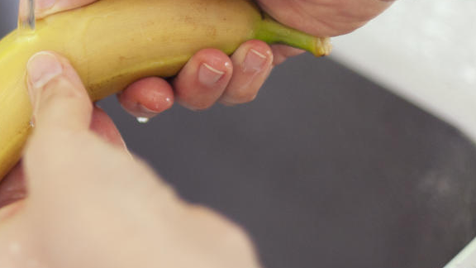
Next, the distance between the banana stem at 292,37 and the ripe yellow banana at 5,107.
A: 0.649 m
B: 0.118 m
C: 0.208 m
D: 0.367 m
B
